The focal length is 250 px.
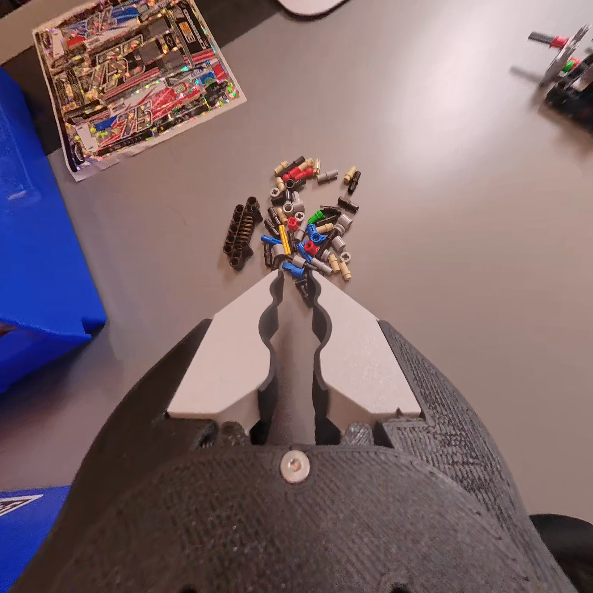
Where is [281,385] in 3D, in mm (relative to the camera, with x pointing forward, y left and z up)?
(165, 10, -59)

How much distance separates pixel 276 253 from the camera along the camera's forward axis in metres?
0.176

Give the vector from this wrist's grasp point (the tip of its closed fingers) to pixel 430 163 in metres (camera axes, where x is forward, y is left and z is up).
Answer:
(0.031, -0.099, 0.083)

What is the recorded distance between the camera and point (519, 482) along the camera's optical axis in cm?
14.0

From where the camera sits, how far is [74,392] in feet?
0.587

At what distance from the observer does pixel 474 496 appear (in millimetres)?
49

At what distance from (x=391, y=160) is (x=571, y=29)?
0.572 ft

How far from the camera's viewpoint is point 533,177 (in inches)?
6.81

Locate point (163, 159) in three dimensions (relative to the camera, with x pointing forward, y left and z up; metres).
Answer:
(0.210, 0.113, 0.115)

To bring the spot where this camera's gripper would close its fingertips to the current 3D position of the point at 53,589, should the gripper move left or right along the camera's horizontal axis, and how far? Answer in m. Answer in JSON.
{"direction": "left", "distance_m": 0.036}

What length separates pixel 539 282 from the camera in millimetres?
159

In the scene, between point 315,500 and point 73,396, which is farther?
point 73,396

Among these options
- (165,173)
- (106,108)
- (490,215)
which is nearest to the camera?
(490,215)

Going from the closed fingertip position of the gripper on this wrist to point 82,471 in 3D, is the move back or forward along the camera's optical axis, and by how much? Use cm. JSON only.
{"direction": "back", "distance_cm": 10.0}

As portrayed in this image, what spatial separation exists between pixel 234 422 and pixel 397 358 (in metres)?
0.052

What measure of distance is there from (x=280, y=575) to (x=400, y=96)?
0.887ft

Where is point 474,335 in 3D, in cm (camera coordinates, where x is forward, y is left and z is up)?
(15.8, -11.3, -2.5)

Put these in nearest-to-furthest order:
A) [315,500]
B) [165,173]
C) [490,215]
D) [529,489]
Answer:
[315,500], [529,489], [490,215], [165,173]

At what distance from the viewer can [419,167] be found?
0.184 m

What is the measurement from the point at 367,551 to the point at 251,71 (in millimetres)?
302

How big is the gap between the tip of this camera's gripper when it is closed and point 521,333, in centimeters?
14.5

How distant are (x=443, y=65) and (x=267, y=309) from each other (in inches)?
9.80

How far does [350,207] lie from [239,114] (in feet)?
0.421

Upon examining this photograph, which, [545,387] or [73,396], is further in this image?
[73,396]

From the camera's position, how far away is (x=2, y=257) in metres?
0.129

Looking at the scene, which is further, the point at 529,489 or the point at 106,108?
the point at 106,108

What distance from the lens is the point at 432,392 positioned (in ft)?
0.227
